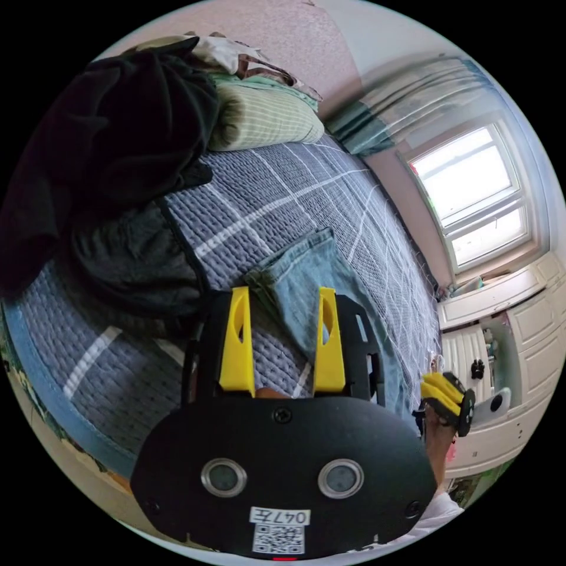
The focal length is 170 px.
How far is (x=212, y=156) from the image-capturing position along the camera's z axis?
0.627 ft

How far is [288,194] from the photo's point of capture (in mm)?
274

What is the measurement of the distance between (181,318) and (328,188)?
0.477 meters

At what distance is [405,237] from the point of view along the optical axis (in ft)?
3.941

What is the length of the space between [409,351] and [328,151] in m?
0.927

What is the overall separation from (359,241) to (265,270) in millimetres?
352

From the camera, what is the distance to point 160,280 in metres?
0.111

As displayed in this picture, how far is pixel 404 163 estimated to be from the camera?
3.129ft

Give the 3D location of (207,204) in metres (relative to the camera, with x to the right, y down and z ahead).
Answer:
(-0.088, -0.096, 0.166)

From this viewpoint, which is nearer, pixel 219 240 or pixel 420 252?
pixel 219 240

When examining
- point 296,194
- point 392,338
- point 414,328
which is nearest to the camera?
point 296,194

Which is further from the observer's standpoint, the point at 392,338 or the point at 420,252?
the point at 420,252

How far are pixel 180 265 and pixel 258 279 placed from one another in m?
0.076

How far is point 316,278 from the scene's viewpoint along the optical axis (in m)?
0.231

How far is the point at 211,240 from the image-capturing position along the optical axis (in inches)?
6.21

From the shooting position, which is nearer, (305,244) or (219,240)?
(219,240)

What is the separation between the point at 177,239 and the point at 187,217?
3.4 cm

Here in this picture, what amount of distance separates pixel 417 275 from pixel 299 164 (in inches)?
51.45

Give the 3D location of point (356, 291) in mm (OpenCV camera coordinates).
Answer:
(137, 7, 298)

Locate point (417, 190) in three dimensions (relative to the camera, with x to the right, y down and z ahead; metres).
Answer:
(1.177, -0.858, 1.032)

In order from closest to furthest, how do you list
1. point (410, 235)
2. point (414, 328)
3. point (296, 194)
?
point (296, 194)
point (414, 328)
point (410, 235)

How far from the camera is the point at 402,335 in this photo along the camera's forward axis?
0.455 m

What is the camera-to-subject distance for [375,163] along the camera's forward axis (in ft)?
3.712
